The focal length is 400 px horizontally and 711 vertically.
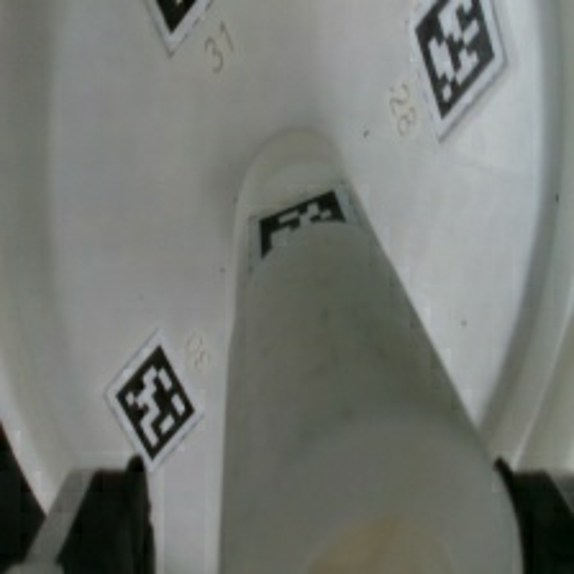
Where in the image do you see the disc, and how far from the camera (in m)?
(103, 231), 0.135 m

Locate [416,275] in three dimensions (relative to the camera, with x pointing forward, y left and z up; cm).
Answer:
(14.9, -4.6, 0.1)

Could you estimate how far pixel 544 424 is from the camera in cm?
15.0

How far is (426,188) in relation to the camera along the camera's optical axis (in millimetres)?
142

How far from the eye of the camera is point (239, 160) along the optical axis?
0.134 meters

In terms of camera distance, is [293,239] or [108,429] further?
[108,429]

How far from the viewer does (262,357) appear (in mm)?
64

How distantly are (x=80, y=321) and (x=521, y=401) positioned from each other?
16.3cm

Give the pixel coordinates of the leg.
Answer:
(334, 360)

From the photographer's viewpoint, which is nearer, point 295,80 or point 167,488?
point 295,80

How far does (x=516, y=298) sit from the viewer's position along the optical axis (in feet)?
0.505

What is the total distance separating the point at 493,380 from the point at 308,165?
95 millimetres

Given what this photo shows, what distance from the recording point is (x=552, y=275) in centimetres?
14.7

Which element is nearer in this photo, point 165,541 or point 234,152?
point 234,152

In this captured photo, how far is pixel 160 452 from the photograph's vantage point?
155 mm

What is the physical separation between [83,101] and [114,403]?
61 millimetres

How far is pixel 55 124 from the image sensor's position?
12.6cm

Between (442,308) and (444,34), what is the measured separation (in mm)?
56

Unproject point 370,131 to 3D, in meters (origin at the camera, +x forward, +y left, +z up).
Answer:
(0.136, -0.027, 0.028)
